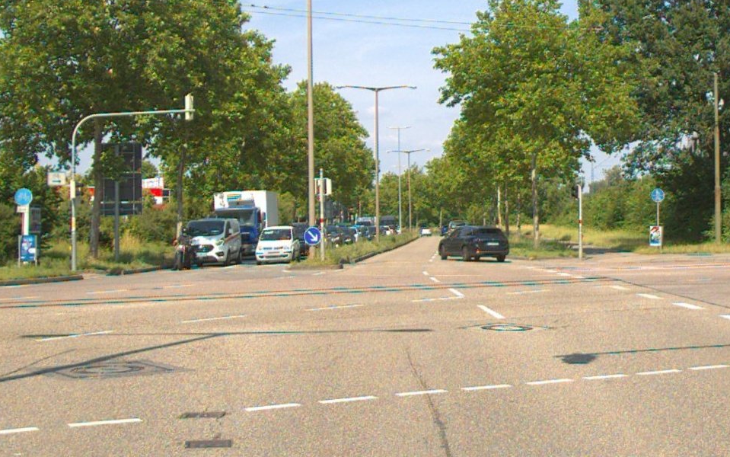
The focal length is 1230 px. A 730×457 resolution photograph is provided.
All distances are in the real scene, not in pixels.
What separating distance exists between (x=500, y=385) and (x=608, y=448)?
295 cm

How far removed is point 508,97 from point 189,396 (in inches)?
1906

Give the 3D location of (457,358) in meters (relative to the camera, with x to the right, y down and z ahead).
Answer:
(0.99, 1.32, 13.13)

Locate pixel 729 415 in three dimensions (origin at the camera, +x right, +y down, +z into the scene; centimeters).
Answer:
(279, 137, 923)

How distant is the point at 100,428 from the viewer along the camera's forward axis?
29.8ft

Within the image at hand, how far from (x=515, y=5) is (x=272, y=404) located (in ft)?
169

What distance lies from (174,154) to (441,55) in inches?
919

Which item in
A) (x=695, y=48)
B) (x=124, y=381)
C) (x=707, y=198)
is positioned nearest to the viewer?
(x=124, y=381)

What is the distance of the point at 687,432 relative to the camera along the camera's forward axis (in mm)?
8477

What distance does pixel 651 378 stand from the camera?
11343 mm

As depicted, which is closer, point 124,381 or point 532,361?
point 124,381

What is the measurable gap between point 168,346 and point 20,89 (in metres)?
32.5

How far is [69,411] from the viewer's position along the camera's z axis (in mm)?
9895

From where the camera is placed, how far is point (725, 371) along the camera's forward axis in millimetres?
11775

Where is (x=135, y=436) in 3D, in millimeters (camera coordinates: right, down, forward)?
(-1572, 1363, 8676)

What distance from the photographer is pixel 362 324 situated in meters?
17.6

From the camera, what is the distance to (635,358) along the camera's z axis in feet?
42.4

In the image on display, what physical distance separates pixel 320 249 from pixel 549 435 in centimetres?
4251

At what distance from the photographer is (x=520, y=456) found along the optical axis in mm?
7695

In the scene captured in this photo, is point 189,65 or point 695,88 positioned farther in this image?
point 695,88

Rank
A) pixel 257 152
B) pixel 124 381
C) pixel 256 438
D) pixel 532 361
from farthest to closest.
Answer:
pixel 257 152, pixel 532 361, pixel 124 381, pixel 256 438

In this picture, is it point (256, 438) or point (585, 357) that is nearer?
point (256, 438)

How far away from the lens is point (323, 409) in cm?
974
